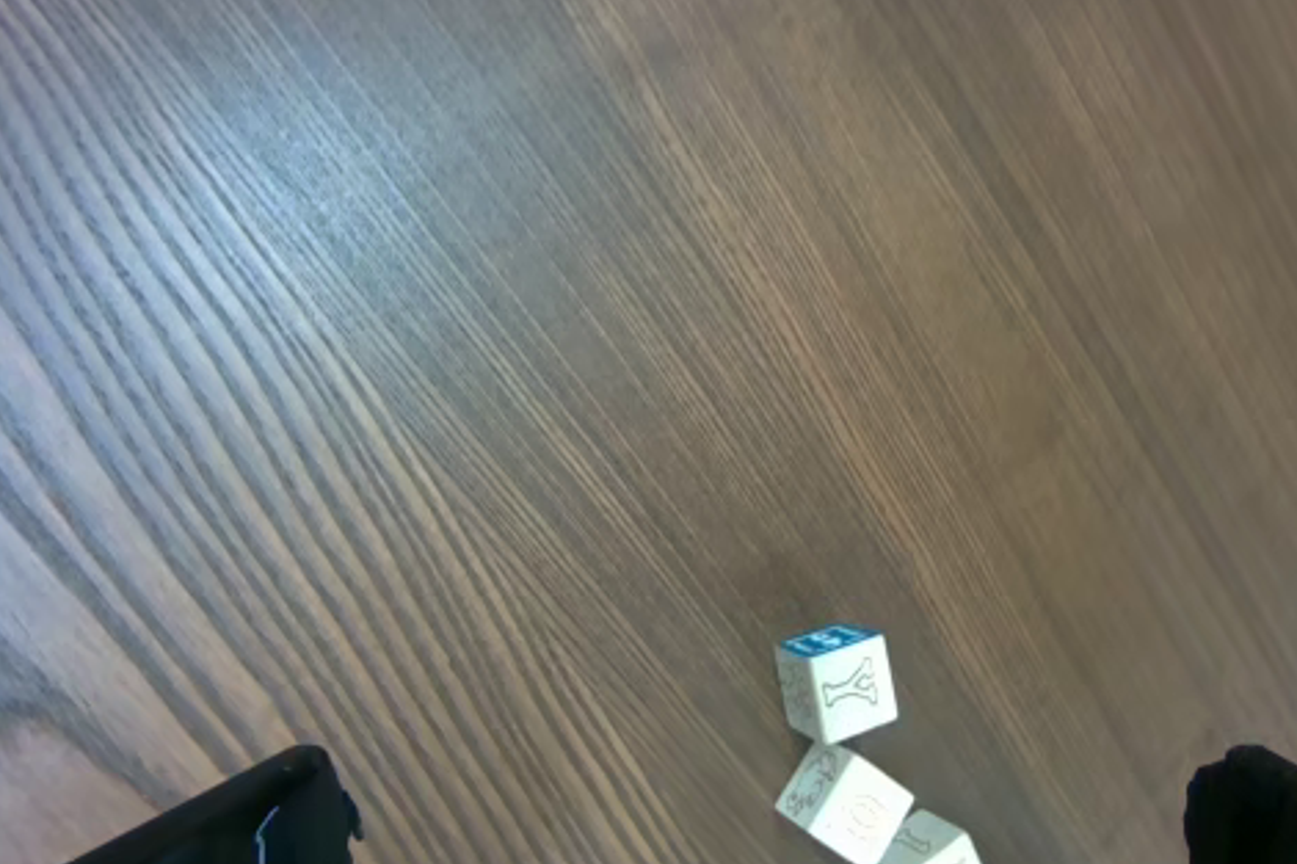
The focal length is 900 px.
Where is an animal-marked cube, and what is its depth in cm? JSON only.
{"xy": [840, 696], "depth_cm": 29.8}
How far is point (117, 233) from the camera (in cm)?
24.0
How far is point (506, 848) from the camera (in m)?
0.28
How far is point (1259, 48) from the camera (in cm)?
44.6
